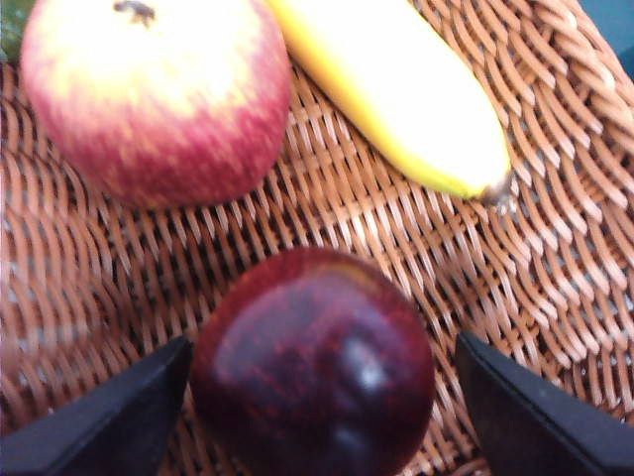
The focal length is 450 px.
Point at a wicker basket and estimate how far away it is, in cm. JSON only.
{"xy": [555, 198], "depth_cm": 14.5}
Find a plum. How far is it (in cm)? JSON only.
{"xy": [312, 362], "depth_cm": 9.6}
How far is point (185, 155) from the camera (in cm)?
11.3
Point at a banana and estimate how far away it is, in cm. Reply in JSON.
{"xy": [396, 89], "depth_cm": 13.9}
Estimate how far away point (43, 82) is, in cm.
10.8
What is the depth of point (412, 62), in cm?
13.8
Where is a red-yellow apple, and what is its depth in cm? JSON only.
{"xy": [154, 94], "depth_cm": 10.6}
